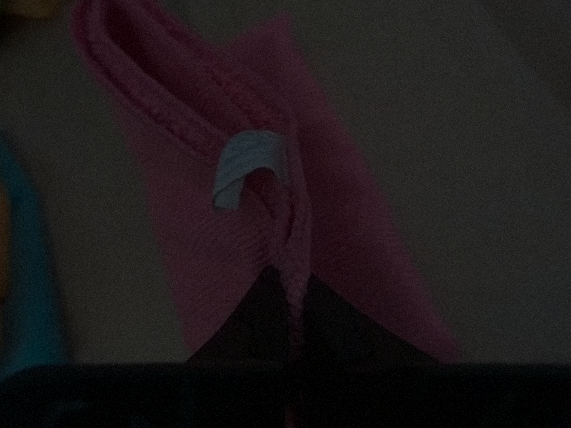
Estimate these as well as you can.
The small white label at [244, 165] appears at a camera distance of 10 centimetres.
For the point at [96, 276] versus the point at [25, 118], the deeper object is the point at [25, 118].
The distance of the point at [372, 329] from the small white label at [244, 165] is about 5 centimetres.
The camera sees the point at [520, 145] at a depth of 14 centimetres.
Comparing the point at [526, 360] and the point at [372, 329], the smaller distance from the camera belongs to the point at [372, 329].
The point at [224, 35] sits 19 centimetres from the camera.
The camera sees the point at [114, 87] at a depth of 14 centimetres.
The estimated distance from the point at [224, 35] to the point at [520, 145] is 14 centimetres.
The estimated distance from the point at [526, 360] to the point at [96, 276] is 17 centimetres.
